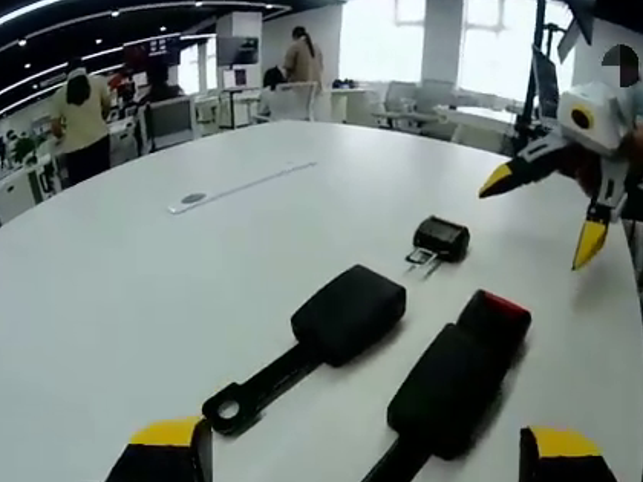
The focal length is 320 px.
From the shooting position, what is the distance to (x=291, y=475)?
137 millimetres

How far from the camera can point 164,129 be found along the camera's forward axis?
5.579 feet

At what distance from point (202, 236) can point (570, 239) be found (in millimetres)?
464

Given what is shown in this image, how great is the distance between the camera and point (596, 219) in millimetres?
224

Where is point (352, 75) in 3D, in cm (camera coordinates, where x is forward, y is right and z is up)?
(435.9, 39.9, 246.1)

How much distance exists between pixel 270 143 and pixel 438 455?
2.463 ft

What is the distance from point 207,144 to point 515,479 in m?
0.919

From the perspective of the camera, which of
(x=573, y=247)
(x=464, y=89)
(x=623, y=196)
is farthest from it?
(x=464, y=89)

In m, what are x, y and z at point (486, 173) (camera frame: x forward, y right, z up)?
(0.548, 0.306, 0.134)

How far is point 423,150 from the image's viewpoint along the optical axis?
0.678 meters

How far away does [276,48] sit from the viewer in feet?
17.049

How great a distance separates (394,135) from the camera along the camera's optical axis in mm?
816

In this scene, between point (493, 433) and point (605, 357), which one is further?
point (605, 357)

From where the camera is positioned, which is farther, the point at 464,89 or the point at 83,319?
the point at 464,89

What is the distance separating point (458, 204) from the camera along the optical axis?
0.421 metres

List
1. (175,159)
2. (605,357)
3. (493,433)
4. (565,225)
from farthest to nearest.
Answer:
(175,159) > (565,225) > (605,357) > (493,433)

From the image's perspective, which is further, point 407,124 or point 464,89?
point 464,89

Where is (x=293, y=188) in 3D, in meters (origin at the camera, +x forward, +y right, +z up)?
(0.482, -0.043, 0.078)

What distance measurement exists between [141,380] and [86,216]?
0.436 meters

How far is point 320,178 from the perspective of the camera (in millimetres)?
520

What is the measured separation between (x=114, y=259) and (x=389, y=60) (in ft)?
14.846

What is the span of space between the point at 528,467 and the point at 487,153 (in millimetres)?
767

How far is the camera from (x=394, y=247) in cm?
32.7
